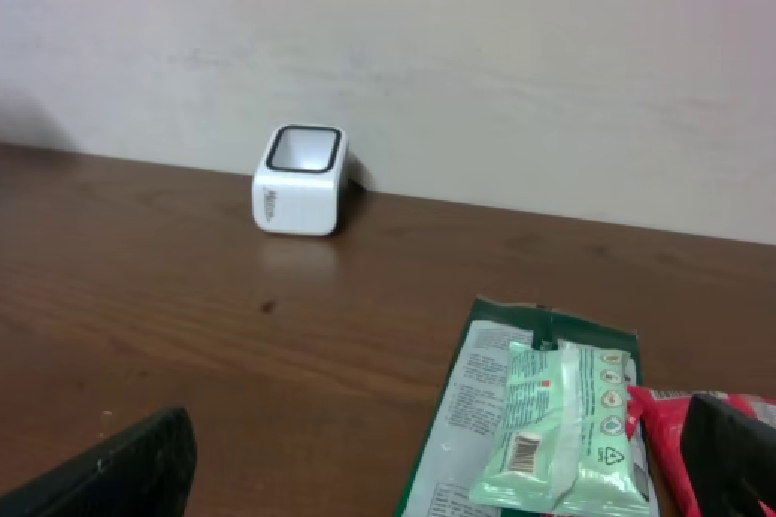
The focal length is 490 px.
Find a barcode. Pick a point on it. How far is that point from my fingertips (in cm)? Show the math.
Where the fingertips would meet: pixel (428, 445), depth ≈ 9.5 cm
Barcode: pixel (526, 443), depth ≈ 26.6 cm
Ahead = object depth − fingertip depth = 26.6 − 9.5 = 17.1 cm
Right of the fingertips ≈ 5.3 cm
Down from the fingertips ≈ 6.2 cm
Distance = √(ahead² + right² + down²) = √(17.1² + 5.3² + 6.2²) = 18.9 cm
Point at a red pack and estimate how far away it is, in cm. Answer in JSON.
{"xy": [664, 404], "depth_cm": 30.5}
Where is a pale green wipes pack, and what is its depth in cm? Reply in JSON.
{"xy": [558, 471], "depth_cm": 24.5}
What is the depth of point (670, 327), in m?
0.421
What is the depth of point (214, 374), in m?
0.337
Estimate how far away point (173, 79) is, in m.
0.609
